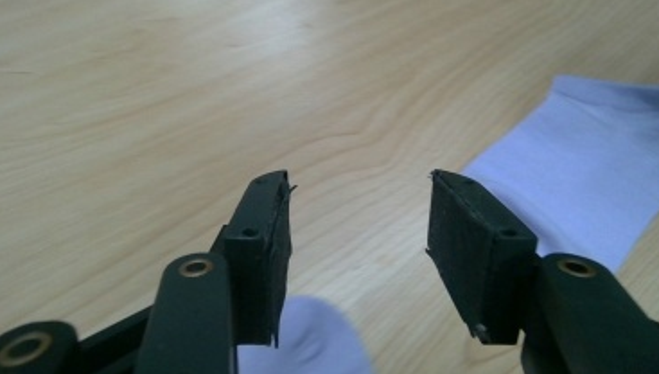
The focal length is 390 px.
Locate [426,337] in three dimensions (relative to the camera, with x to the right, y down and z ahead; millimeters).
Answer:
(41, 64, 167)

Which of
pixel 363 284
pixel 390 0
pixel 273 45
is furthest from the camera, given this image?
pixel 390 0

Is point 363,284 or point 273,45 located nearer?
point 363,284

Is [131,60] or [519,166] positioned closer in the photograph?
[519,166]

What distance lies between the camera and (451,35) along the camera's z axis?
0.913 ft

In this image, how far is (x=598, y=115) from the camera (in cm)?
23.7

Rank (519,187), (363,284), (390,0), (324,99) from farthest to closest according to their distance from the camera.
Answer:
(390,0)
(324,99)
(519,187)
(363,284)

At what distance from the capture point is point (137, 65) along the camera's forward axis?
0.803 ft

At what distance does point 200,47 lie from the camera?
10.12 inches

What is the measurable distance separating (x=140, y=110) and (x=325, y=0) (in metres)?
0.160

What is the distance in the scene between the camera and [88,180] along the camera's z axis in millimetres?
198

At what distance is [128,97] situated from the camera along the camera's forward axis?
23.0 cm

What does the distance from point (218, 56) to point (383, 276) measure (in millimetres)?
176

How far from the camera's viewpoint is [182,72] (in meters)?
0.243

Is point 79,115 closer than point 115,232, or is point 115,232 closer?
point 115,232

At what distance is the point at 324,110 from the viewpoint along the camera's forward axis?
0.233 m

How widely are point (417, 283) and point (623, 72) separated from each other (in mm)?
219

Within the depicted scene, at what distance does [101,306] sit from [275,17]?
216mm

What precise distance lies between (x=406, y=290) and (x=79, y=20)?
0.919 feet

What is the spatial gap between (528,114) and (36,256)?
275 mm

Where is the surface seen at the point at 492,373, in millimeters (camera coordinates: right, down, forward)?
(67, 76, 161)

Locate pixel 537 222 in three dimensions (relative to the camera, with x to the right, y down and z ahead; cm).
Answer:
(10.4, 1.7, 19.7)

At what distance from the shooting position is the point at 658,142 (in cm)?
22.8
